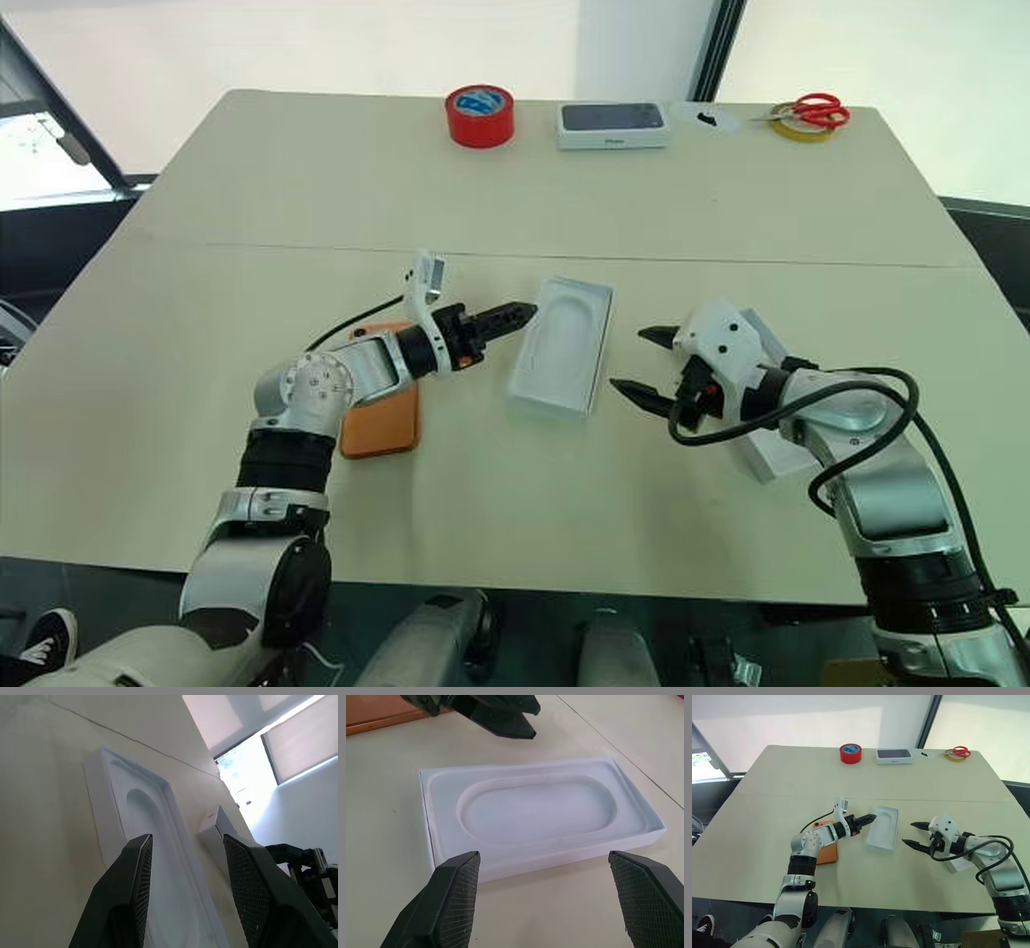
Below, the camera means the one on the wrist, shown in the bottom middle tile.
What's the span of the thin white moulded insert at (536, 815) along its longest direction? Roughly is fine. Write numbers in words. seven inches
Depth estimate for the thin white moulded insert at (536, 815), please. Roughly is fine. Write numbers in words. eight inches
